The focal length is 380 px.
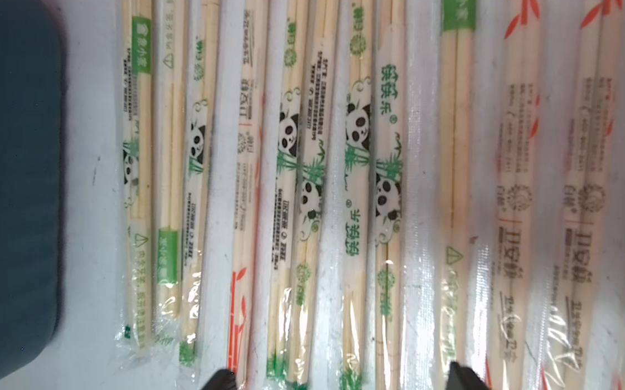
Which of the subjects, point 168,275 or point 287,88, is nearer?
point 287,88

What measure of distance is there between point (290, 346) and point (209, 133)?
0.351 ft

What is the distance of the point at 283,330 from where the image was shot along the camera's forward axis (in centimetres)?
18.8

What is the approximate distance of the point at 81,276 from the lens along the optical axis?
0.25 metres

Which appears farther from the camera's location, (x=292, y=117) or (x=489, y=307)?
(x=292, y=117)

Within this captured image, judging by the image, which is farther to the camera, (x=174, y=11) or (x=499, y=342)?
(x=174, y=11)

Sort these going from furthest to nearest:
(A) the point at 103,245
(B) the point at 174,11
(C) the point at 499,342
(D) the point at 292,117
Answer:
(A) the point at 103,245 → (B) the point at 174,11 → (D) the point at 292,117 → (C) the point at 499,342

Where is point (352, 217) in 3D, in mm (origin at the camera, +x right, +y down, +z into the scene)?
(18, 9, 164)

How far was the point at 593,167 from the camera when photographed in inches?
4.90

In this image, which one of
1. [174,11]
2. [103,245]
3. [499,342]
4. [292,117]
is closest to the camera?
[499,342]

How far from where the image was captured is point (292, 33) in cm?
16.9

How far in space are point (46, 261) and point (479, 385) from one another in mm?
254

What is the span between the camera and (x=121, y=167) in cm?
22.8

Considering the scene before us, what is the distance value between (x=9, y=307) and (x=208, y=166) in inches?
5.28

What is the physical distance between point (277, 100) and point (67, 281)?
18.2 cm

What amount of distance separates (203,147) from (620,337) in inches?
7.61

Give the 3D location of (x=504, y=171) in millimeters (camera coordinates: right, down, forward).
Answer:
(74, -8, 138)

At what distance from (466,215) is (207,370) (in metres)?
0.16

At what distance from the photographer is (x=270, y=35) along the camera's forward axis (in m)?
0.18

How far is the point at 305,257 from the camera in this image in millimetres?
180

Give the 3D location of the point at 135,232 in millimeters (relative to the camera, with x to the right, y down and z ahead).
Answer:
(-94, 18, 215)

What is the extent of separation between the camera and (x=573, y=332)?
5.19 inches

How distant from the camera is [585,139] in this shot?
125 mm
